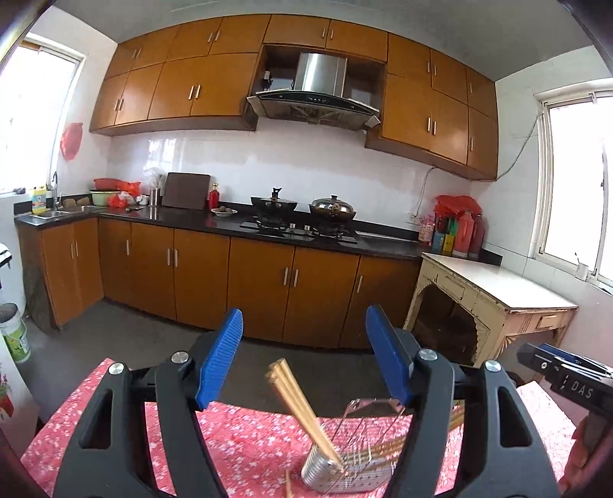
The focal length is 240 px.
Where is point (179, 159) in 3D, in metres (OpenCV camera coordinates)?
(-1.074, -0.765, 1.704)

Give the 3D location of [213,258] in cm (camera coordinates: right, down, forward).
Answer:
(-54.2, 5.2, 131.4)

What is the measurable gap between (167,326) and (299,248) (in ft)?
3.602

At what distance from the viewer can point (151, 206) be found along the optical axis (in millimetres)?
1644

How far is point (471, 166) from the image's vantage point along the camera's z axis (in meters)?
1.396

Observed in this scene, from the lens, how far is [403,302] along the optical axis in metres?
1.403

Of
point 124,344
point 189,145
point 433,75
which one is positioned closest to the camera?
point 124,344

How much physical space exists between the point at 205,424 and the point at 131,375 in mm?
362

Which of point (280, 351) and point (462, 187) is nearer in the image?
point (280, 351)

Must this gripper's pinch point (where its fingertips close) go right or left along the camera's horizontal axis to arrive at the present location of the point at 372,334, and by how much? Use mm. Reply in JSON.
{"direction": "right", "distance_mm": 32}

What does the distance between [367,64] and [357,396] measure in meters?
2.190

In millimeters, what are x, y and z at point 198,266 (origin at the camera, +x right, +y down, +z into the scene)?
(-651, 107, 1324)

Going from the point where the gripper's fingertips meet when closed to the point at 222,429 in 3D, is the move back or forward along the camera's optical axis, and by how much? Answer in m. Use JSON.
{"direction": "forward", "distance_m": 0.167}

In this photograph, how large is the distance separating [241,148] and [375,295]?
1.461 meters

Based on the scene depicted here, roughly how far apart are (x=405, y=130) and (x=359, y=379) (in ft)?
5.335

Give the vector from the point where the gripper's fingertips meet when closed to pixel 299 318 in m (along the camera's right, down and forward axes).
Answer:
(-0.041, 0.393, 1.287)

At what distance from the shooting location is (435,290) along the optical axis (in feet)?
4.282

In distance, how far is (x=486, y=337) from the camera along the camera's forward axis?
2.101 ft

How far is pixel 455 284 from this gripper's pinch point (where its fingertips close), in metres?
1.054

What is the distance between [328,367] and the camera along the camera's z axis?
134.2cm

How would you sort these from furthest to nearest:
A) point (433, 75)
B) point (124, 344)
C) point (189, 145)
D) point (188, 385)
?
point (189, 145) → point (433, 75) → point (124, 344) → point (188, 385)

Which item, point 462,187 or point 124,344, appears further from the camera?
point 462,187

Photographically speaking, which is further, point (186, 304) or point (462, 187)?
point (462, 187)

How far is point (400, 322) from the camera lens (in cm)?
144.4

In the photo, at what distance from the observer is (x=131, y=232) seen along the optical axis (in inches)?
49.72

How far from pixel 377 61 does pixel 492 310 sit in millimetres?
1672

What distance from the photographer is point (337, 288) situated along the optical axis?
4.499ft
